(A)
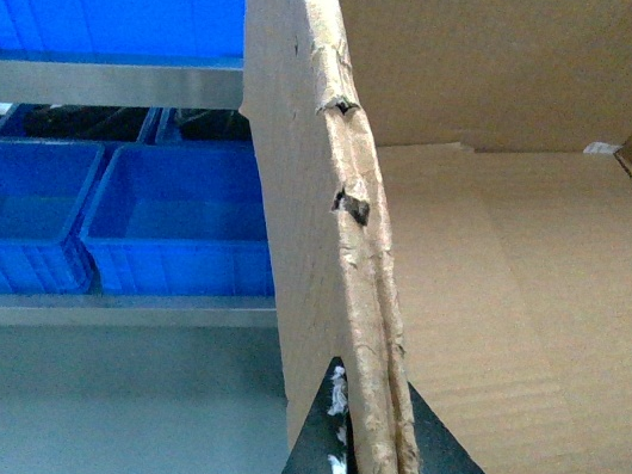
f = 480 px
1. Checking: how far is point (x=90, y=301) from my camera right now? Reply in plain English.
The range from the camera to point (x=90, y=301) is 0.997 meters.
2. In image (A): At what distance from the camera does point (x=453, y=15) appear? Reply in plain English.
The scene depth at point (x=453, y=15) is 0.281 meters.
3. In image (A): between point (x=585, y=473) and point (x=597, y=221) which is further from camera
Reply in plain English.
Measured from the camera, the farther of point (x=585, y=473) and point (x=597, y=221) is point (x=597, y=221).
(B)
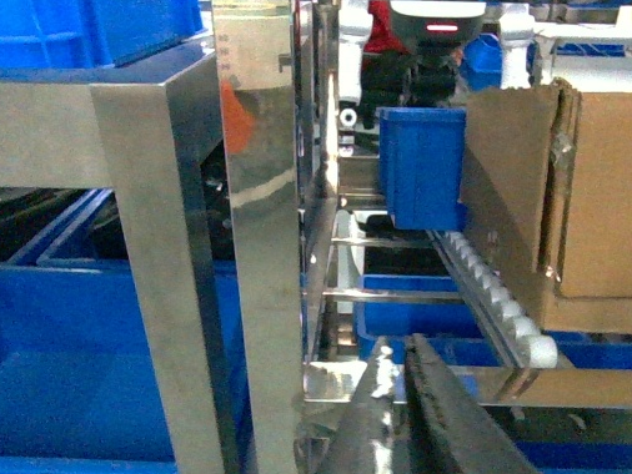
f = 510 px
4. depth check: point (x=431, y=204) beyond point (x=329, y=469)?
Yes
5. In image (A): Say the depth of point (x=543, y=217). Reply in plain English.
From the lens, point (x=543, y=217) is about 0.353 meters away.
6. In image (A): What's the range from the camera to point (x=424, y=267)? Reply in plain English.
The distance between the lens and point (x=424, y=267) is 0.313 meters.
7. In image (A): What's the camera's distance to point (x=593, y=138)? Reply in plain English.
Looking through the camera, point (x=593, y=138) is about 0.383 meters away.
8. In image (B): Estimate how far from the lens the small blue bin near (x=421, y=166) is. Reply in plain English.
From where the picture was taken, the small blue bin near (x=421, y=166) is about 0.736 meters away.
